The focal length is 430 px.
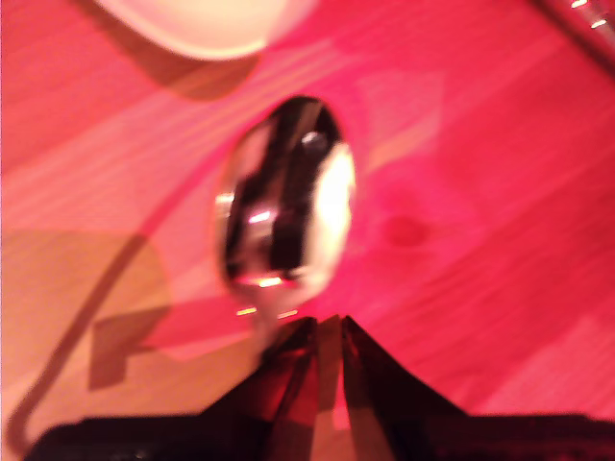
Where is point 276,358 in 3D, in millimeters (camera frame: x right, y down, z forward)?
(-10, 28, 103)

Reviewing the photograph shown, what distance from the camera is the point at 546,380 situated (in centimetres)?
16.3

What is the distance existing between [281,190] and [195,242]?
3.4 centimetres

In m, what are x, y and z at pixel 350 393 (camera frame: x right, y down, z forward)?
(0.008, 0.041, 0.115)

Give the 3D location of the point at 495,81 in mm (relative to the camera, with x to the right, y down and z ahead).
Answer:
(63, -56, 155)

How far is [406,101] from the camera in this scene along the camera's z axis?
147 mm

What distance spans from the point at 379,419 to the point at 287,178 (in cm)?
6.4

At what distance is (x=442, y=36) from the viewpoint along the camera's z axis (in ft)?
0.490

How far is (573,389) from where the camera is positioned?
0.166 meters

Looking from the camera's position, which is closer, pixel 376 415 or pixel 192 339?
pixel 376 415

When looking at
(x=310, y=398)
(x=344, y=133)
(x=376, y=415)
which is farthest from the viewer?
(x=344, y=133)

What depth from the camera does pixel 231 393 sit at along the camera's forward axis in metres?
0.088

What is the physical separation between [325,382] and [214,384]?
35 mm

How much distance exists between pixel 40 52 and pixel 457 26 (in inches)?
5.13

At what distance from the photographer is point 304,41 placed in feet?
0.453

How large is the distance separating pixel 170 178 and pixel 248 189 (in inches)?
1.09

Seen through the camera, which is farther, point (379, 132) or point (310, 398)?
point (379, 132)

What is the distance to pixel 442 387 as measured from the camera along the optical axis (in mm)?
153

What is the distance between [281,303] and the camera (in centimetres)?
13.0

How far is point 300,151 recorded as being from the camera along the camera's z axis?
0.375ft

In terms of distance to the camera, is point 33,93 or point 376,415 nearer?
point 376,415

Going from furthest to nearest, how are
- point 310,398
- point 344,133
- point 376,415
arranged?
point 344,133 → point 310,398 → point 376,415
